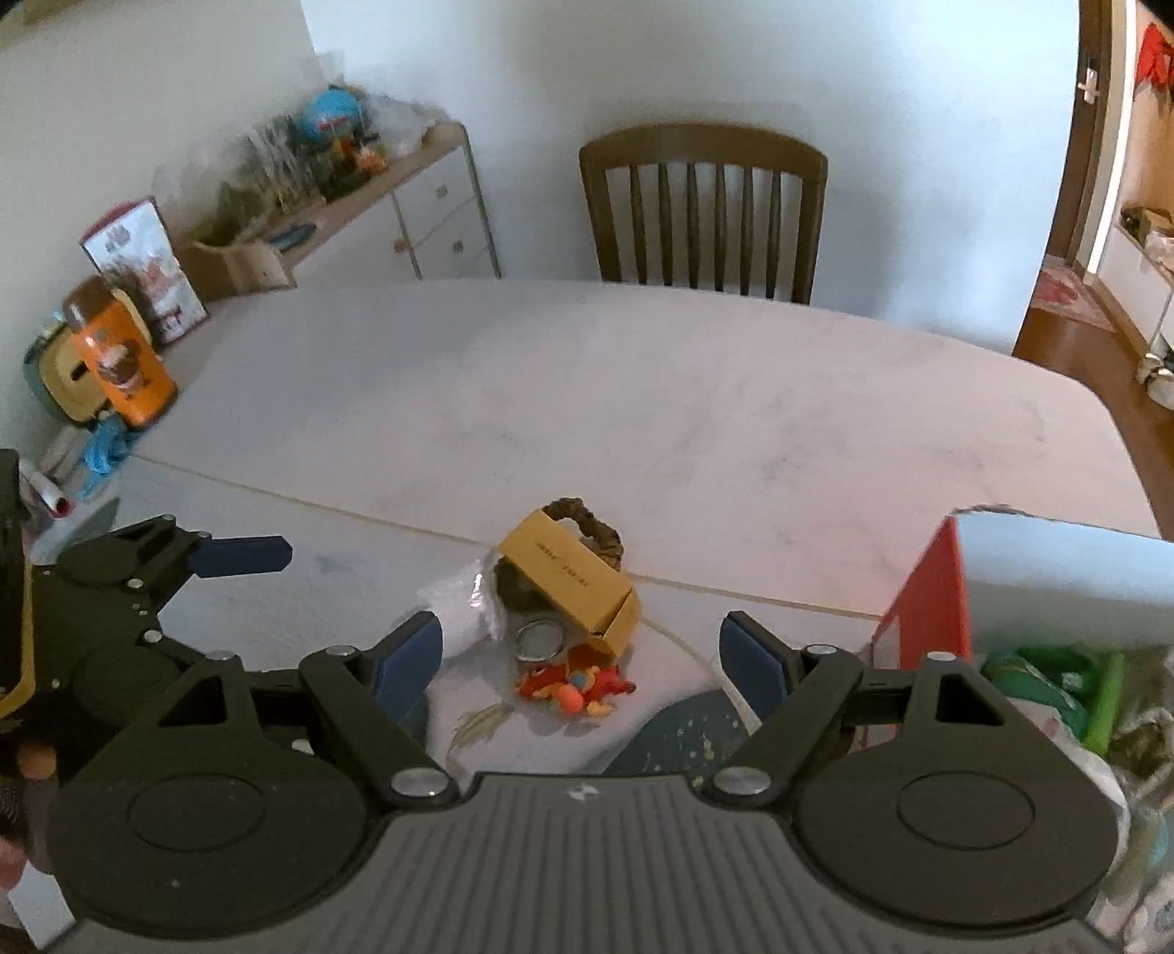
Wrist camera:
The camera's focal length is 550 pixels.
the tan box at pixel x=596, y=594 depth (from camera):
24.4 cm
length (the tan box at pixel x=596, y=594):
7.5 cm
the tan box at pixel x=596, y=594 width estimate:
3.0 cm
